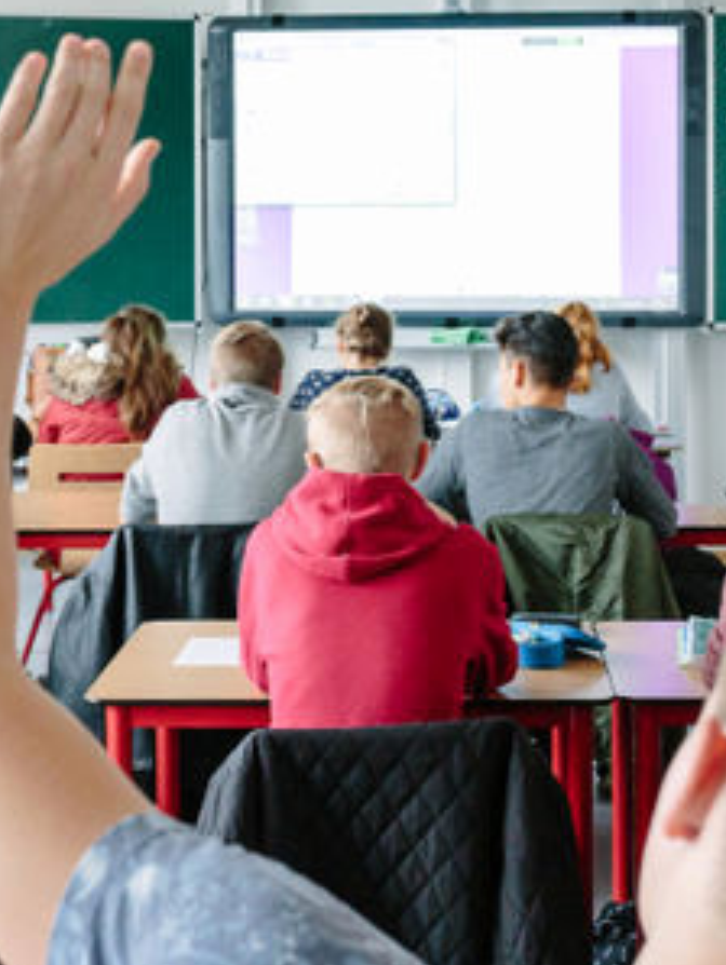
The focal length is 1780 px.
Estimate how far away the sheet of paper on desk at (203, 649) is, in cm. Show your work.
Edges: (174, 659), (242, 658)
Real size ~ 11.5 cm
Apparent size = sqrt((242 - 174)**2 + (659 - 658)**2) = 68 px
Distance = focal length * real size / apparent size = 1780 * 11.5 / 68 = 301.0 cm
